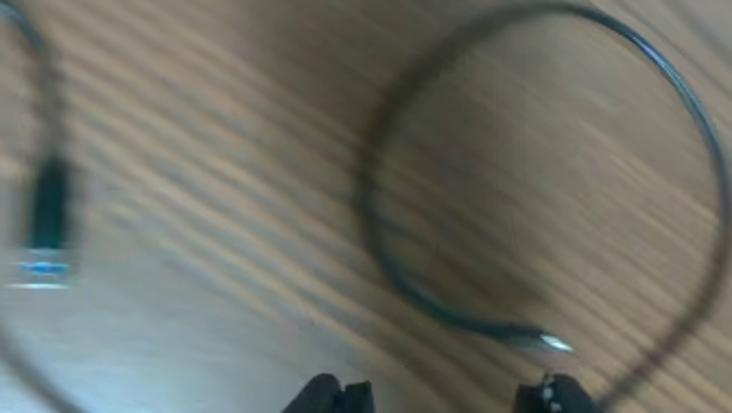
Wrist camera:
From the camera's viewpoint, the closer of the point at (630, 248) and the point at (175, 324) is the point at (175, 324).
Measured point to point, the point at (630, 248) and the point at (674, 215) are 0.030 m apart.
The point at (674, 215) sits 0.328 m from the camera.
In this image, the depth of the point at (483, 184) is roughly 0.307 m.
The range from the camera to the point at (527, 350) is 0.305 m.
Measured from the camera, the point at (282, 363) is 0.283 m away.
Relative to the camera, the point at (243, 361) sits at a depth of 0.279 m.
